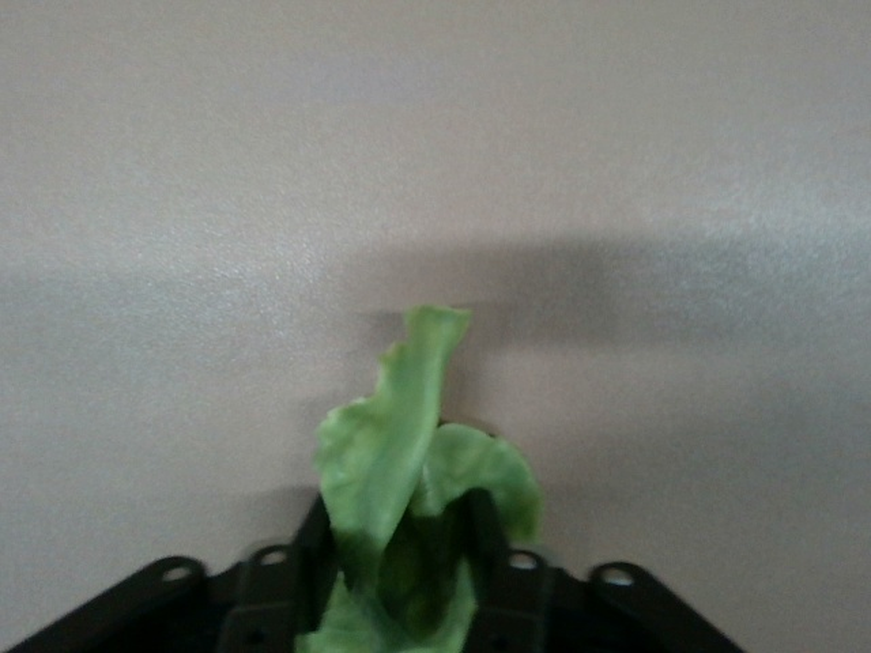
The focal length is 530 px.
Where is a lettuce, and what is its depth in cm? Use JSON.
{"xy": [395, 468], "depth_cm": 12.5}
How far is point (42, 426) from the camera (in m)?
0.15
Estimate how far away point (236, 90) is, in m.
0.14
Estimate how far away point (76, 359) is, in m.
0.15
